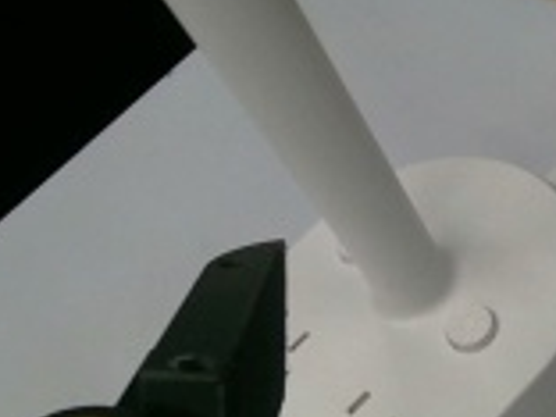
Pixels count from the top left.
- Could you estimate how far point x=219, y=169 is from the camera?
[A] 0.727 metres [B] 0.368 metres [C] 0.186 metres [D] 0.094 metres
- [B]
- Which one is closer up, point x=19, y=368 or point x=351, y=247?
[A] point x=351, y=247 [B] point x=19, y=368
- [A]
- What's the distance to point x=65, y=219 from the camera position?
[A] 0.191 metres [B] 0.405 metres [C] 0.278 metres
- [B]
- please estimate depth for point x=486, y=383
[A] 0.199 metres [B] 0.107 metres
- [A]
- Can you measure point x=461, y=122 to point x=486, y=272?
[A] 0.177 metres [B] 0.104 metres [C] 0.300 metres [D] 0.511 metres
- [B]
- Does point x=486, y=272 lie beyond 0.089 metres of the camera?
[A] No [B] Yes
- [B]
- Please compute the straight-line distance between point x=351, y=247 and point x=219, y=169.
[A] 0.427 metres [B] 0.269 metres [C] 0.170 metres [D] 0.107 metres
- [C]
